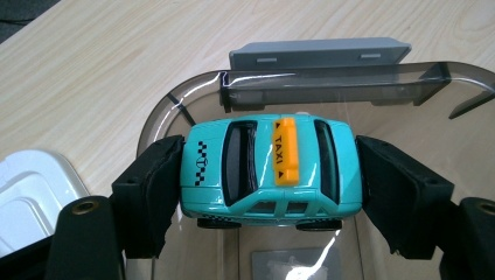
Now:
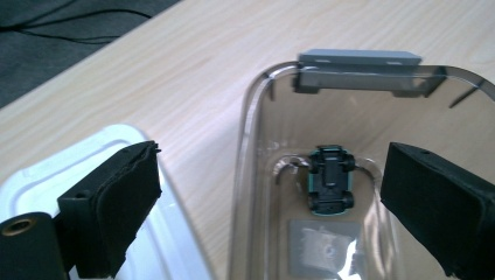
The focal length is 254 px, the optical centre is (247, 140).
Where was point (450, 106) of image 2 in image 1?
[451, 116]
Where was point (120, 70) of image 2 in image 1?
[26, 74]
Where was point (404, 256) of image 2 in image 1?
out of view
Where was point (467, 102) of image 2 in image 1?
[477, 112]
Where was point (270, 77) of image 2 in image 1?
[176, 102]
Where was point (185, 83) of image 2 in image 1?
[112, 85]
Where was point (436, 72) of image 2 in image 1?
[432, 72]
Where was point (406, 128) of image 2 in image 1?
[390, 137]
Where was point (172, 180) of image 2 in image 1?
hidden
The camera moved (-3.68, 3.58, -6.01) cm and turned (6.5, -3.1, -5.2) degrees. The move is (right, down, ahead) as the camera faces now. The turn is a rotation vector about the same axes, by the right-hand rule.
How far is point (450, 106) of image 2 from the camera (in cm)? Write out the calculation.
Match in image 1: (451, 116)
Lens distortion: small
With the camera's turn undone = (451, 116) rotated by (-6.5, 3.1, 5.2) degrees = (475, 164)
Parallax in y = 164 - 106 = 58 px
Pixels from centre = 164 - 140 = 24 px
Depth = (focal length * move down - pixels from centre * move ahead) / parallax = (254 * 3.58 - 24 * (-6.01)) / 58 = (909.32 - (-144.24)) / 58 = 1053.56 / 58 = 18.2 cm
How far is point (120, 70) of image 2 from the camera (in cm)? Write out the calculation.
Match in image 1: (26, 74)
Lens distortion: small
With the camera's turn undone = (26, 74) rotated by (-6.5, 3.1, 5.2) degrees = (59, 88)
Parallax in x = 59 - 120 = -61 px
Pixels from centre = 59 - 247 = -188 px
Depth = (focal length * move right - pixels from centre * move ahead) / parallax = (254 * (-3.68) - (-188) * (-6.01)) / (-61) = (-934.72 - 1129.88) / (-61) = -2064.6 / (-61) = 33.8 cm
